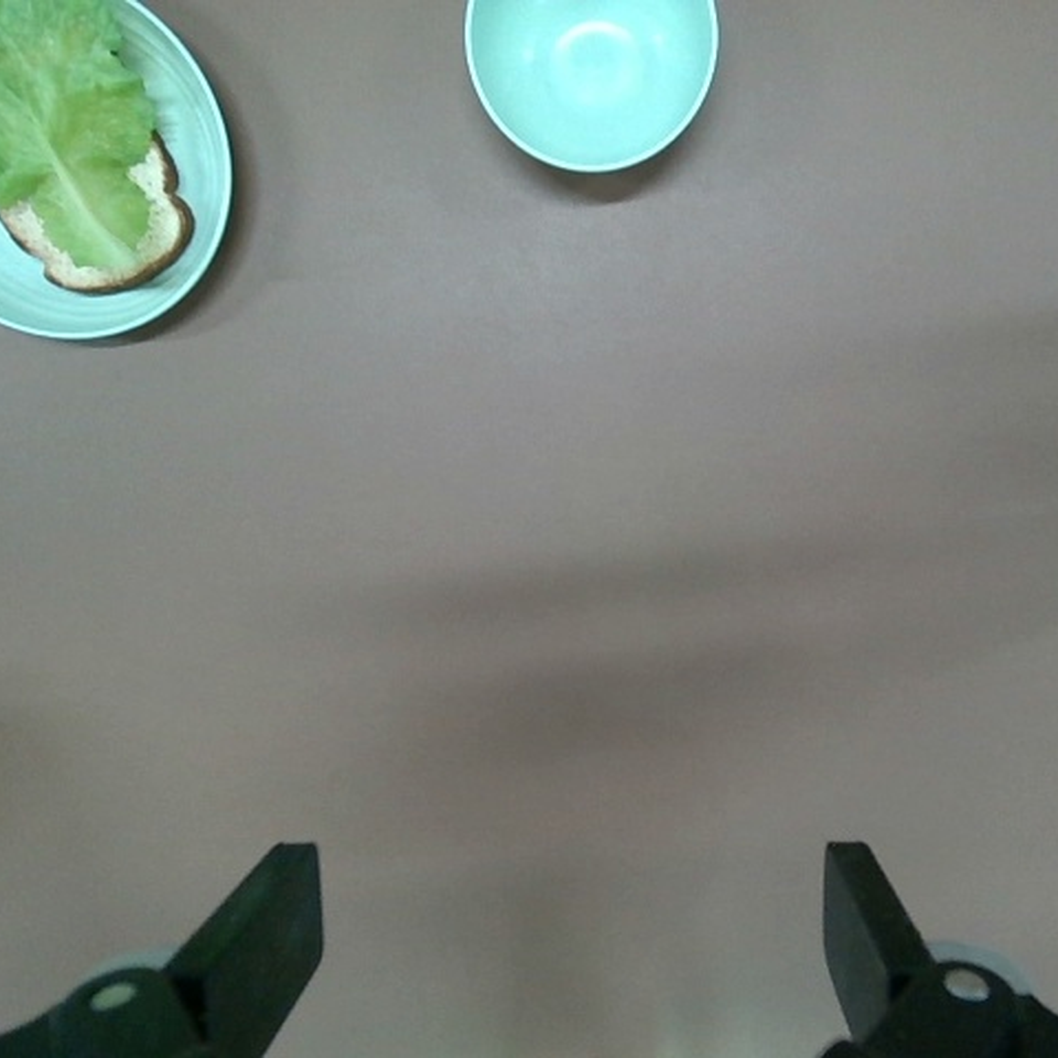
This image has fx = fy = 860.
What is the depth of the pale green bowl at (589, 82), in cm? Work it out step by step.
Actual size ≈ 12.9 cm
Edge pixels: (474, 85), (708, 85)
Size in the image = 708 − 474 = 234 px
Depth = focal length × actual size / size in the image = 860 × 12.9 / 234 = 47.4 cm
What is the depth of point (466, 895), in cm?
61.5
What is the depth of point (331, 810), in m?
0.597
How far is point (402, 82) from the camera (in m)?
0.503
